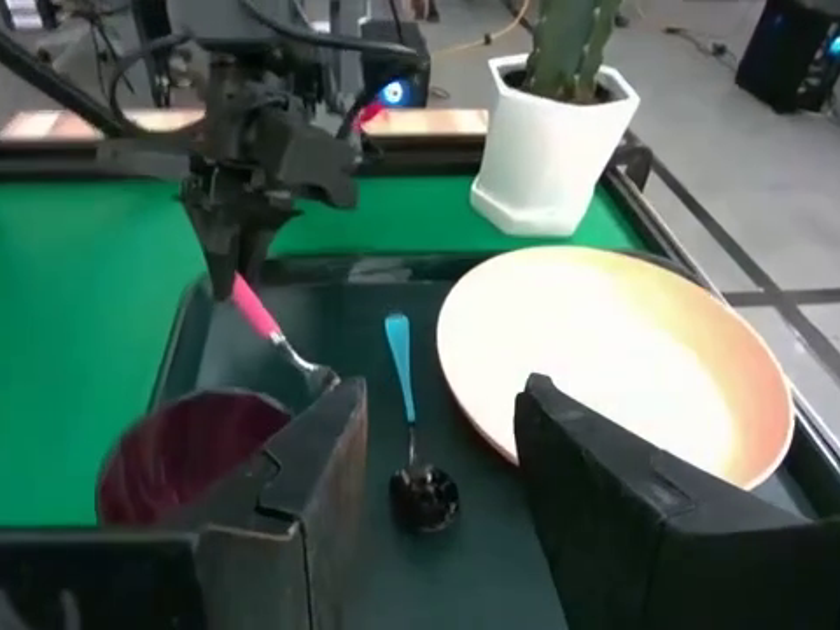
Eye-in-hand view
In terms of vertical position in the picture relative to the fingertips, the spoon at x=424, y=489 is further down.
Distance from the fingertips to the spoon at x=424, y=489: 10.1 inches.
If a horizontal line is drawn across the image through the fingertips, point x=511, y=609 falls below it.
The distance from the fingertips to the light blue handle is 14.2 inches.
